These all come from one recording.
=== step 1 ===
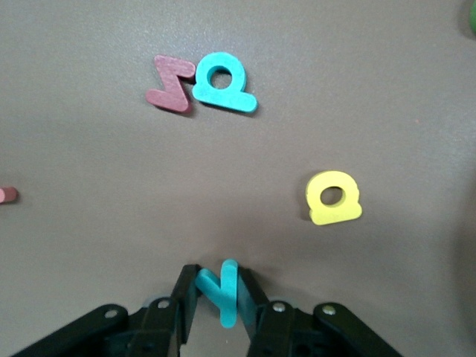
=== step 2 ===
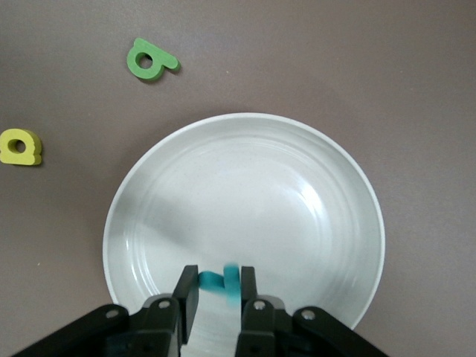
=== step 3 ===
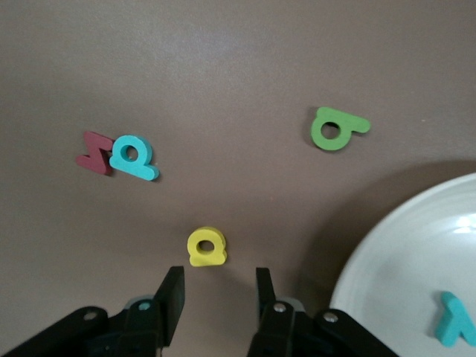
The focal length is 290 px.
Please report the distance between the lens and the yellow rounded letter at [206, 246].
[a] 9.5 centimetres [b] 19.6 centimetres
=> [b]
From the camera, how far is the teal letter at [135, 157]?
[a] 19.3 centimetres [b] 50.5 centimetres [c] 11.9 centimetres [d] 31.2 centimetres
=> [a]
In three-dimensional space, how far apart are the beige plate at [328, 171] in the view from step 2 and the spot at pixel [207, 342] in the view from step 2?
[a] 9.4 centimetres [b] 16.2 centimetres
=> [b]
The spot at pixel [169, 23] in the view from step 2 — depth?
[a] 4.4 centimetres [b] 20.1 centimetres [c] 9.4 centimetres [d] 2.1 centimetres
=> [b]
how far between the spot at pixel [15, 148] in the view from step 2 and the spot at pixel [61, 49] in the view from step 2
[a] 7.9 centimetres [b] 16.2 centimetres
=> [a]
